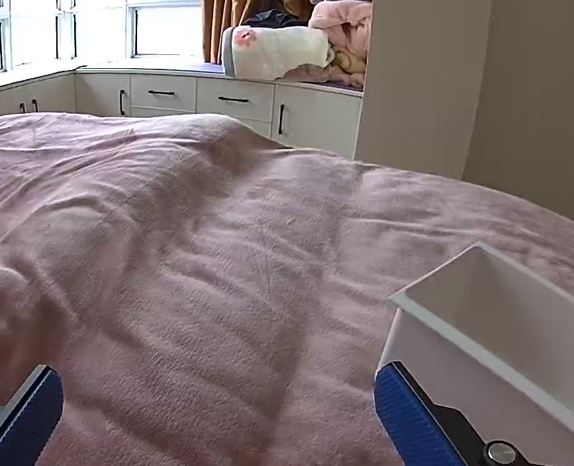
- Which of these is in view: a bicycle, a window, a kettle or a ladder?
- Window
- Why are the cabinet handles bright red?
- They aren't red; they're dark.
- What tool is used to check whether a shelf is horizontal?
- A spirit level
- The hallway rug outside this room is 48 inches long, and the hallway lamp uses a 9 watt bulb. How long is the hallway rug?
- The hallway rug is 48 inches long.
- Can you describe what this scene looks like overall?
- A soft, dusty-pink cover spreads across most of the view, with an open white box resting on it at the right. Behind it, low white cabinets run beneath a bright window, with folded fabrics piled on top. Two blue gripper fingers show at the bottom edge.
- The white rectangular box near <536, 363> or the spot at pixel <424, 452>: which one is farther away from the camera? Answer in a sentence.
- Of the two, the white rectangular box near <536, 363> and the spot at pixel <424, 452>, the farther is the white rectangular box near <536, 363>.
